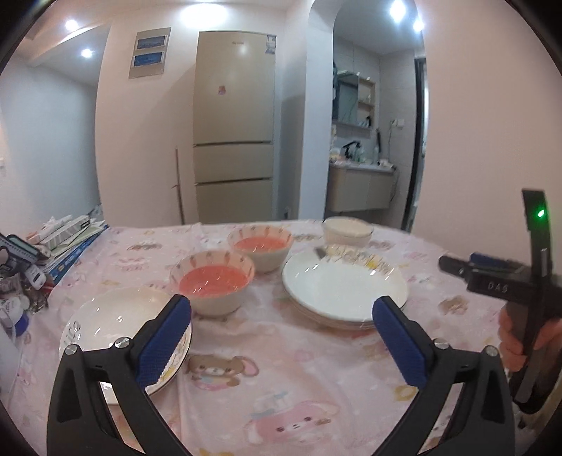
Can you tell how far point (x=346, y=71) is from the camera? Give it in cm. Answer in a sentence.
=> Point (x=346, y=71) appears at a camera distance of 173 cm.
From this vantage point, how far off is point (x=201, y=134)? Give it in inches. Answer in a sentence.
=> Point (x=201, y=134) appears at a camera distance of 45 in.
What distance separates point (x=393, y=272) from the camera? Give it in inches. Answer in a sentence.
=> Looking through the camera, point (x=393, y=272) is about 13 in away.
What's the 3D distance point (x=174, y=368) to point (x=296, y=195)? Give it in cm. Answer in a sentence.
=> distance from point (x=174, y=368) to point (x=296, y=195) is roughly 161 cm
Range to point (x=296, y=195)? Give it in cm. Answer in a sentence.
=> In this image, the depth of point (x=296, y=195) is roughly 169 cm.
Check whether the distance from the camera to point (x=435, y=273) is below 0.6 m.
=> Yes
